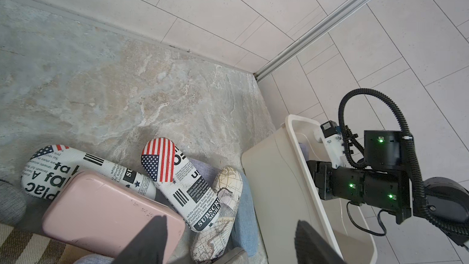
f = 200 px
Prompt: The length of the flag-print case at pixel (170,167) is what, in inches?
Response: 6.4

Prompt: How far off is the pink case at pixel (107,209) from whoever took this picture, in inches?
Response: 9.6

